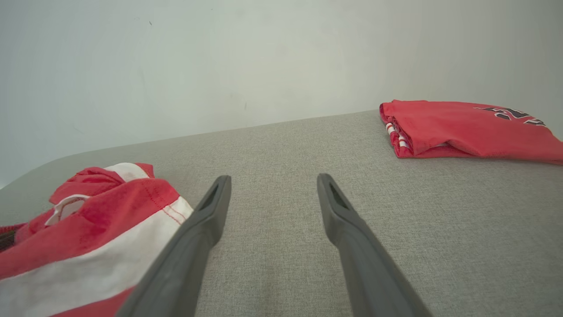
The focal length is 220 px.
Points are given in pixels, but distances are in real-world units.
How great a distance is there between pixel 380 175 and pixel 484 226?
10.3cm

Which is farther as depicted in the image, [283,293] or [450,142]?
[450,142]

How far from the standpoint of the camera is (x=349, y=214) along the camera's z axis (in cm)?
8.3

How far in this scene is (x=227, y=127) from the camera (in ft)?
2.165

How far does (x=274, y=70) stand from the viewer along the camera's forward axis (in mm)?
569

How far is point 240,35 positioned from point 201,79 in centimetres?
15.7

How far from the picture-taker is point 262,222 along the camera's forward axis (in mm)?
220

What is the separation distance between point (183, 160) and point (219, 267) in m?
0.219

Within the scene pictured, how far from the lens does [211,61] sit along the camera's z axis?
1.847 ft

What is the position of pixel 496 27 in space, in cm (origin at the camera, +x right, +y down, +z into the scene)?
(52.9, -36.0, 49.1)

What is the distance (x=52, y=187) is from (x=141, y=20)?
1.444ft

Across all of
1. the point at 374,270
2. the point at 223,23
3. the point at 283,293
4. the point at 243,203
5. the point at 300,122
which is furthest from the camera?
the point at 223,23

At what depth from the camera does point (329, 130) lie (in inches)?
14.63

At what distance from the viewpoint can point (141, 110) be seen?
64.0cm

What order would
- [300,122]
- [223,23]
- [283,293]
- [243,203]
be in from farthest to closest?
[223,23] → [300,122] → [243,203] → [283,293]

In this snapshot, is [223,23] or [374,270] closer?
[374,270]

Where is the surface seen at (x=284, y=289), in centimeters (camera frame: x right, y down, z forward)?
(0.3, 9.1, 16.8)

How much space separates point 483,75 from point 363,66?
33.0 cm

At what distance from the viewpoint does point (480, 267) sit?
6.19 inches

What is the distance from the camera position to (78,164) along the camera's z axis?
0.430 meters

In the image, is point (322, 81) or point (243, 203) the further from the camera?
point (322, 81)

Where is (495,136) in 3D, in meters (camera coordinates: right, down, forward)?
(0.261, -0.047, 0.251)

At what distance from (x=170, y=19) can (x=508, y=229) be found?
718 mm
